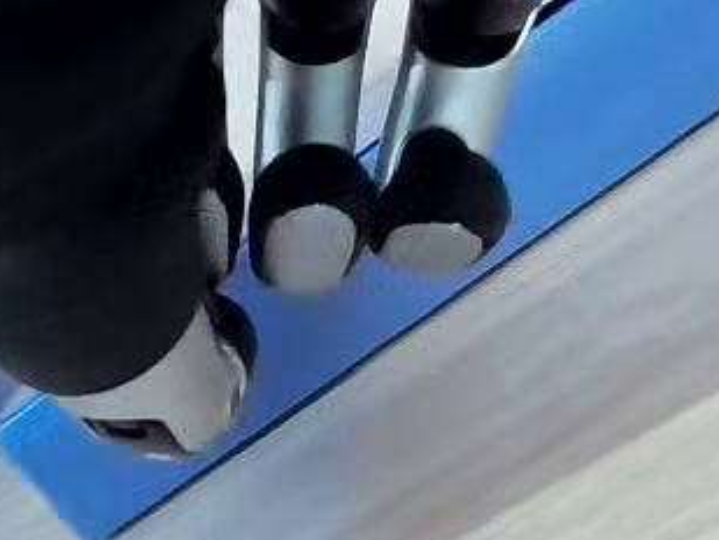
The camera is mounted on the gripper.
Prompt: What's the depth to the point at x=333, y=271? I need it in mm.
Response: 121 mm

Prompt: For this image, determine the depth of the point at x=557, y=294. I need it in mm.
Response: 164 mm

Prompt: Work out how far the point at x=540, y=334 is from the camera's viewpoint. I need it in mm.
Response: 154 mm

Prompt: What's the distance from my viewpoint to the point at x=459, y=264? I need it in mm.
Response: 124 mm

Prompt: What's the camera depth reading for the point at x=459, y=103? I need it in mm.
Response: 129 mm

